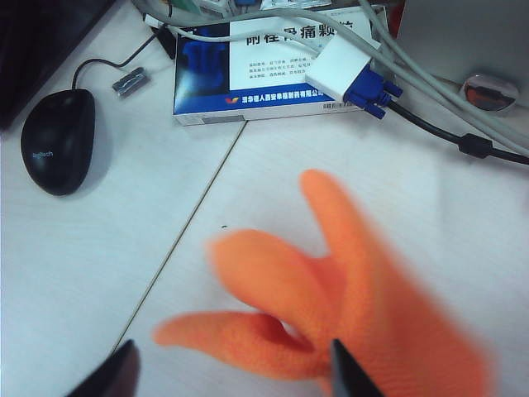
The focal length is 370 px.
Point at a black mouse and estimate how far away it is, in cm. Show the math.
Position in the image: (58, 131)
Edges: (57, 92), (57, 194)
Size in the image = 194 - 92 = 102 px
Actual size ≈ 10.5 cm
Distance = focal length · actual size / size in the image = 370 · 10.5 / 102 = 38.1 cm
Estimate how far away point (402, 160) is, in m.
0.33
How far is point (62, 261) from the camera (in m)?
0.35
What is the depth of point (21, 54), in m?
0.39
